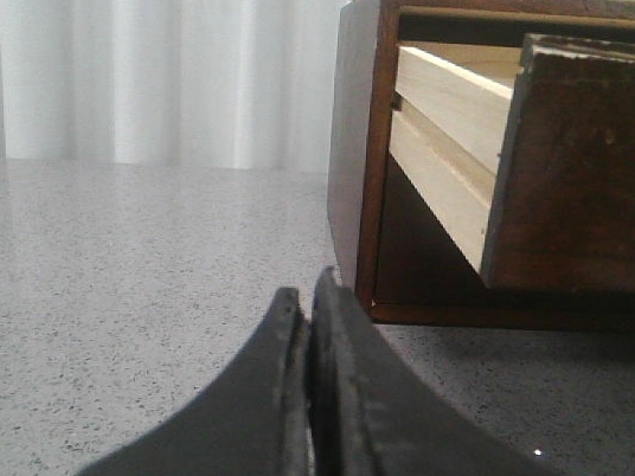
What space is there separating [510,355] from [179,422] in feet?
1.05

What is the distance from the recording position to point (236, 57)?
732mm

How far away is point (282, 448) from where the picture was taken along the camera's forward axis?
6.5 cm

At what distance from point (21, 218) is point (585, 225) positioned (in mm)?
510

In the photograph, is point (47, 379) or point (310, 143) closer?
point (47, 379)

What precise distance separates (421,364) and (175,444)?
0.29 meters

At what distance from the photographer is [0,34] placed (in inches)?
27.89

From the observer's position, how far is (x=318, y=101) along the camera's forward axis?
76.2 centimetres

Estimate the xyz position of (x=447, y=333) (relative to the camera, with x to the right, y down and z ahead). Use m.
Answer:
(0.083, 0.061, 0.378)

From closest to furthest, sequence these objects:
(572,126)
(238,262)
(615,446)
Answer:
(572,126), (615,446), (238,262)

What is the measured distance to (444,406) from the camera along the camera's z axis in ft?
0.25

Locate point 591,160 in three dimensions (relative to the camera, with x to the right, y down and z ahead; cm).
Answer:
(8.2, -2.3, 17.4)

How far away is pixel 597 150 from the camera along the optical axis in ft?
0.57

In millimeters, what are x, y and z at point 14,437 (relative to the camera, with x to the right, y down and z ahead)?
(-133, 87, 265)

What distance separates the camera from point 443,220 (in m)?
0.24

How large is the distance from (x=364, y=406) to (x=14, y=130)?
80.8cm

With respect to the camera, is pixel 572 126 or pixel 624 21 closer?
pixel 572 126

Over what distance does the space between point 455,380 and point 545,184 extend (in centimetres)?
17.8

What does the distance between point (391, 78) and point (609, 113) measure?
0.18 m

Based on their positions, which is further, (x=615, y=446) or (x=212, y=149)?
(x=212, y=149)

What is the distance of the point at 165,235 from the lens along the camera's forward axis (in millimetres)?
523

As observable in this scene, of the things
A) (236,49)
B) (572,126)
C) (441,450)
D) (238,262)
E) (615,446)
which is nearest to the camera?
(441,450)

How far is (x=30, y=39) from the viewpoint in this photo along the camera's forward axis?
2.342 feet
